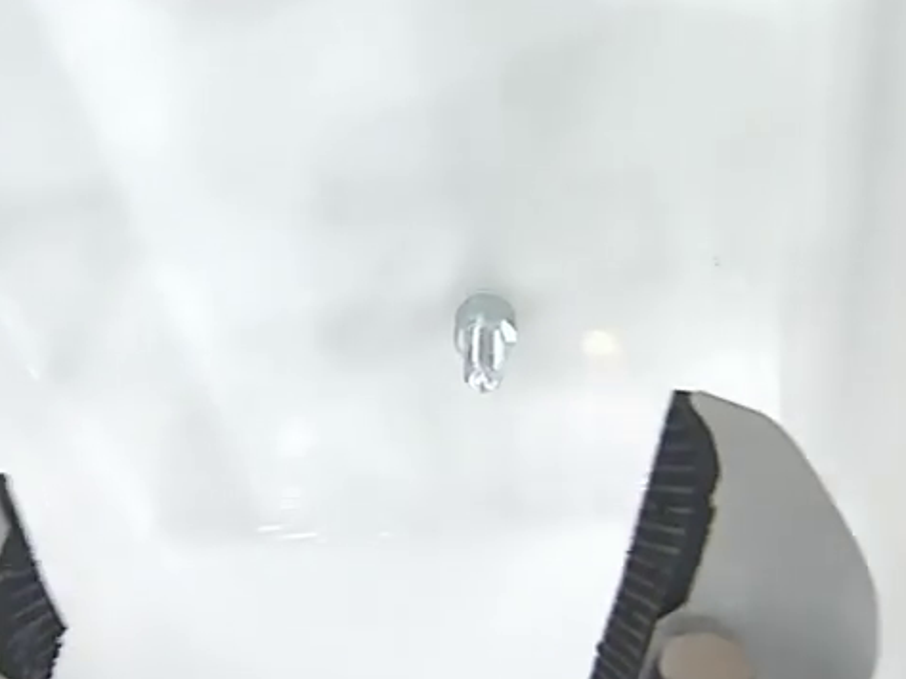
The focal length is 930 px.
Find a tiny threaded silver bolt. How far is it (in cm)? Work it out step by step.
Position in the image: (480, 337)
Edge pixels: (485, 293), (485, 391)
Size in the image = 391 − 293 = 98 px
True size ≈ 2.0 cm
Distance from the camera = focal length × true size / size in the image = 930 × 2.0 / 98 = 19.0 cm
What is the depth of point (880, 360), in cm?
18.4
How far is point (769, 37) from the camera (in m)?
0.15
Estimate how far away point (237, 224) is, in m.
0.18
